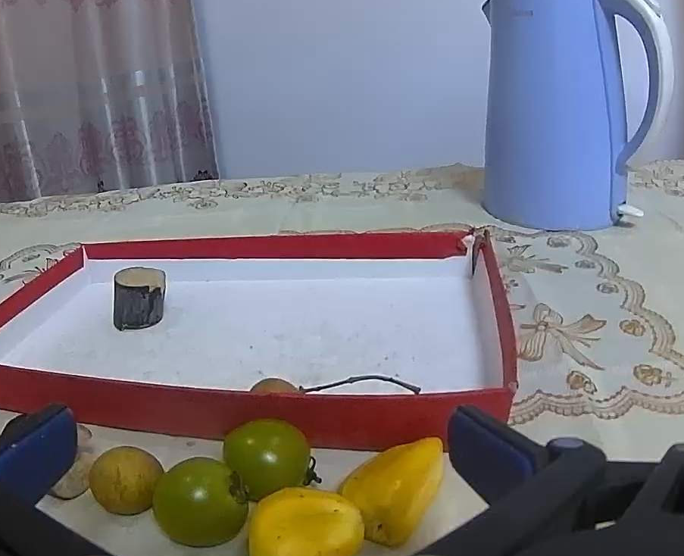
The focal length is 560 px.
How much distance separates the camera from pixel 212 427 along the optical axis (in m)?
0.251

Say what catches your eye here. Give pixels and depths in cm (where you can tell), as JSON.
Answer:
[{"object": "twig", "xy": [355, 379]}, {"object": "blue kettle", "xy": [556, 110], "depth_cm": 47.4}]

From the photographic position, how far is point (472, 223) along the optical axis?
529mm

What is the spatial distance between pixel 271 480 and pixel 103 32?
1303 mm

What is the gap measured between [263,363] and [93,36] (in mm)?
1189

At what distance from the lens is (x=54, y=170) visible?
42.73 inches

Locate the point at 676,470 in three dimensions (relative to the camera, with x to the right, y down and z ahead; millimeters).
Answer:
(54, 30, 74)

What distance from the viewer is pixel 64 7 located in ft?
3.395

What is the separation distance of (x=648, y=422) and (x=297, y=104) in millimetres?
1232

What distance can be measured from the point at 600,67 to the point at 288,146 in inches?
40.39

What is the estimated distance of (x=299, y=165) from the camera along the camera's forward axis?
1.405 metres

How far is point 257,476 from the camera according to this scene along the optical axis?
0.207 m

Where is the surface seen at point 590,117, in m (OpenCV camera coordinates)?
(0.231, -0.144, 0.468)

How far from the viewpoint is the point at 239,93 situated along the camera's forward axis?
1393 mm

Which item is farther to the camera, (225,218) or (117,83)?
(117,83)

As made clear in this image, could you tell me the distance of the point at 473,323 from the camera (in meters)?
0.346

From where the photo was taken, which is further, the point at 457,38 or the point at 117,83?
the point at 117,83

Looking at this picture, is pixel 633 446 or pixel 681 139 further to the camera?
pixel 681 139
